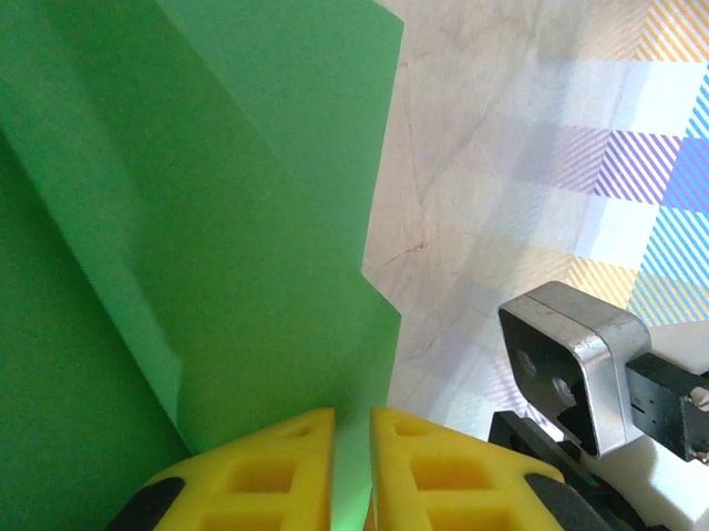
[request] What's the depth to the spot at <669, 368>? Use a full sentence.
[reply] The camera's distance to the spot at <669, 368> comes out to 110 millimeters.
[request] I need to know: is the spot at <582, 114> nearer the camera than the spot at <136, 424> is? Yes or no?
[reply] No
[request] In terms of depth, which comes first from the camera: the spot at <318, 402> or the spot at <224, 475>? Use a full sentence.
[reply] For the spot at <318, 402> versus the spot at <224, 475>, closer to the camera is the spot at <224, 475>.
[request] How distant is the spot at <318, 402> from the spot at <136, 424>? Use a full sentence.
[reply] The spot at <136, 424> and the spot at <318, 402> sit about 35 millimeters from each other.
